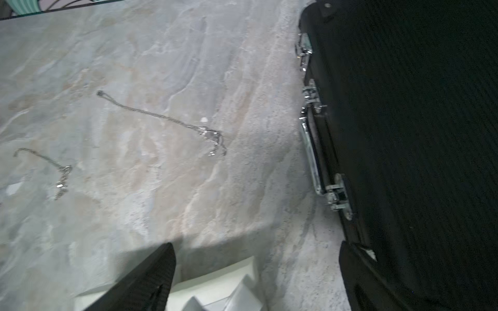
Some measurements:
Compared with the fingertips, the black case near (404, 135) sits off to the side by 4.6 inches right.
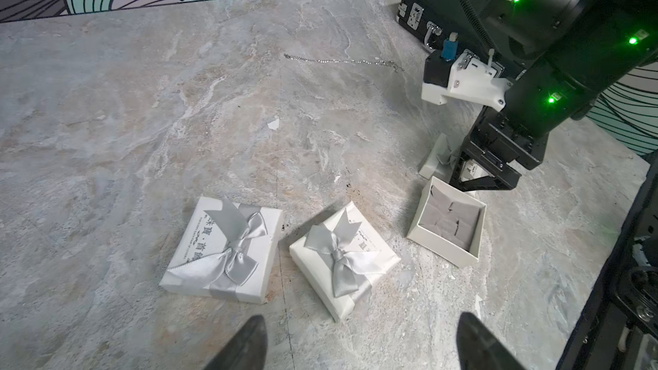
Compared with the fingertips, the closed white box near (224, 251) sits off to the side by 4.3 inches left.
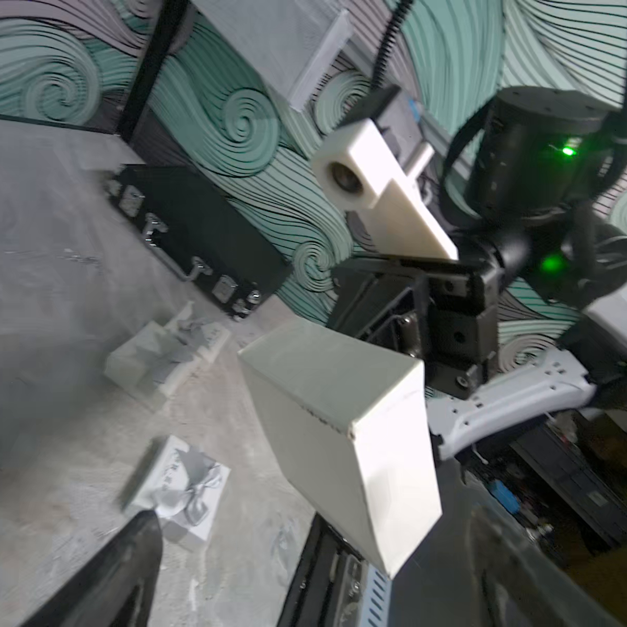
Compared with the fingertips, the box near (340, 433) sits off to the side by 0.3 inches right.
